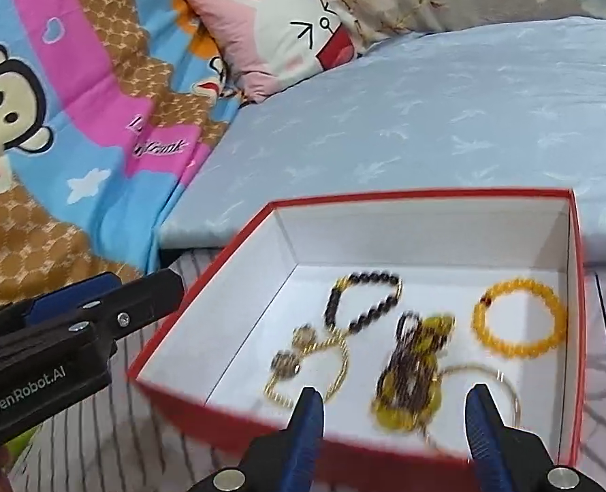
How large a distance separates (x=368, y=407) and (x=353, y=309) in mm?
87

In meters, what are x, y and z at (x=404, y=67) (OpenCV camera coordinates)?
(0.177, -0.346, 0.743)

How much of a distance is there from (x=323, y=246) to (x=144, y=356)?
0.171 metres

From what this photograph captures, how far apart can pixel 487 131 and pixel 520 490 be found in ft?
1.333

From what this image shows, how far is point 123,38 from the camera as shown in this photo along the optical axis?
0.636 meters

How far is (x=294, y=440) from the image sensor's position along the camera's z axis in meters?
0.090

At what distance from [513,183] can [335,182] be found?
166 mm

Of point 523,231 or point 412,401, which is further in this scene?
point 523,231

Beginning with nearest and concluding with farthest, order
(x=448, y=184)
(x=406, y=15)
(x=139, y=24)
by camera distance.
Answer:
(x=448, y=184)
(x=139, y=24)
(x=406, y=15)

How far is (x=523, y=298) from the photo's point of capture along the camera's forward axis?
24.7 centimetres

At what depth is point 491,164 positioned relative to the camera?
0.341m

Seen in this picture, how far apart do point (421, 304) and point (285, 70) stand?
73.1 centimetres

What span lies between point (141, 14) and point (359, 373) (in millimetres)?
756

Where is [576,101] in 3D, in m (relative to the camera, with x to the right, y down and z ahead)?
(0.318, -0.190, 0.414)

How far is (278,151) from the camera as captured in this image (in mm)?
534

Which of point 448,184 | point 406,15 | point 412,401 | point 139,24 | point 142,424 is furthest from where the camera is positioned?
point 406,15

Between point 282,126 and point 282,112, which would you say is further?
point 282,112

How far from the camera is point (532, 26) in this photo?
0.752 metres

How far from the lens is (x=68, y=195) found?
1.628 feet

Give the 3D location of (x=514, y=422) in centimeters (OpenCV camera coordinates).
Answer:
(10.6, 9.0, 18.2)

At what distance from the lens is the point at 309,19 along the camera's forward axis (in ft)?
2.897

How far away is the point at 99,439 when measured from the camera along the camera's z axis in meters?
0.280
